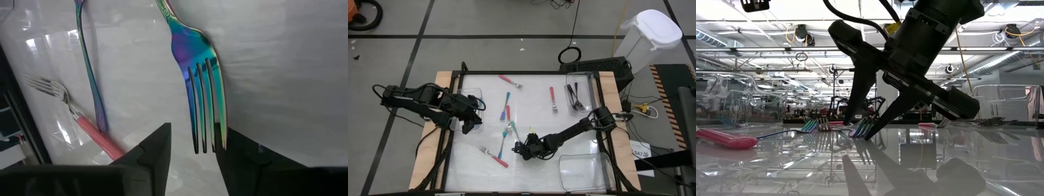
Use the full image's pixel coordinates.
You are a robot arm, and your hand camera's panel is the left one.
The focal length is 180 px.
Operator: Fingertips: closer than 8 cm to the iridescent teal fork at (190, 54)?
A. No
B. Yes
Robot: B
